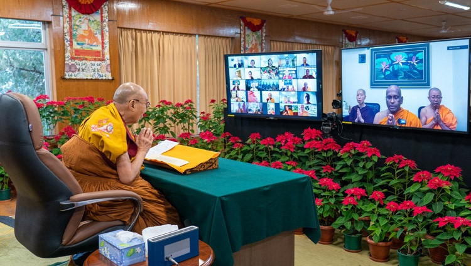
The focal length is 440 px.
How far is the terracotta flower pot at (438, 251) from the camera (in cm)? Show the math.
Opposite edges: (432, 236), (438, 264)
Physical span ≈ 19.4 cm
Span in pixels = √((438 - 432)² + (264 - 236)²) = 29 px
Depth = focal length × physical span / span in pixels = 440 × 19.4 / 29 = 294.3 cm
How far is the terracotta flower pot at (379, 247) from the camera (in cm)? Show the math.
Opposite edges: (367, 237), (387, 261)
Physical span ≈ 22.2 cm
Span in pixels = √((387 - 367)² + (261 - 237)²) = 31 px
Depth = focal length × physical span / span in pixels = 440 × 22.2 / 31 = 315.1 cm
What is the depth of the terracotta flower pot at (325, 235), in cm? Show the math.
Opposite edges: (326, 225), (326, 244)
Physical span ≈ 14.9 cm
Span in pixels = 244 - 225 = 19 px
Depth = focal length × physical span / span in pixels = 440 × 14.9 / 19 = 345.1 cm
